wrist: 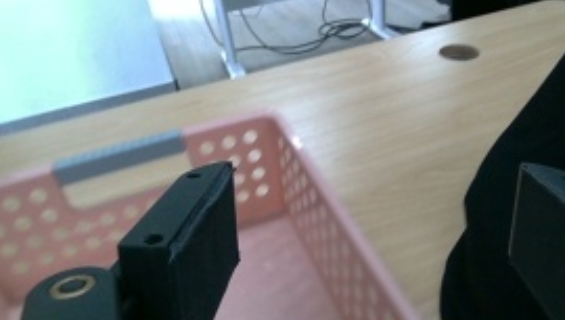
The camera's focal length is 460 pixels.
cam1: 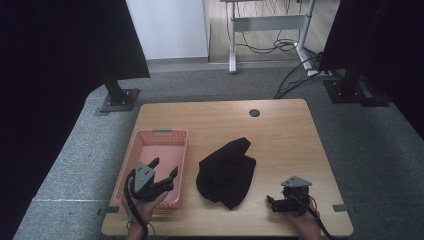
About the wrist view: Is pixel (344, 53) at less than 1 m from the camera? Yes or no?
yes
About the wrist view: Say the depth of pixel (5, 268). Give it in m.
0.313 m
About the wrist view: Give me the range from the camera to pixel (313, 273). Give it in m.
0.303 m
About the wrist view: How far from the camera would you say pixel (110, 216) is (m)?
0.322 m
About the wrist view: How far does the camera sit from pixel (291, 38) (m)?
2.328 m
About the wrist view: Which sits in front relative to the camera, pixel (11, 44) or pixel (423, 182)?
pixel (423, 182)
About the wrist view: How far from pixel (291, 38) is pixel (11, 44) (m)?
1.191 m
